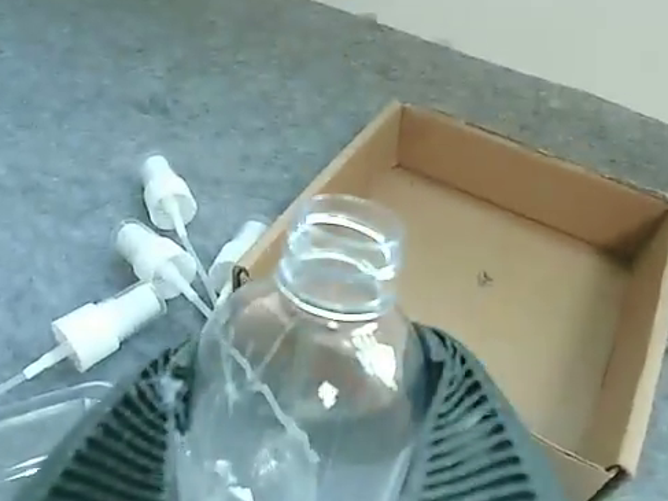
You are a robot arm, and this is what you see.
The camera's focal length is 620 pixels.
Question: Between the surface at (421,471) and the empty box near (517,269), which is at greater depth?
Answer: The empty box near (517,269) is more distant.

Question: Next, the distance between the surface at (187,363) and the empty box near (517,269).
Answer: ~0.232 m

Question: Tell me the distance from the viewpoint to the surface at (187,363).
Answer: About 0.110 m from the camera.

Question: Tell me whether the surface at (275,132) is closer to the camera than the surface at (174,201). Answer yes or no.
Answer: No

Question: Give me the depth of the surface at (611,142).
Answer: Around 0.402 m.

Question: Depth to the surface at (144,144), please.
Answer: I'd say 0.352 m.

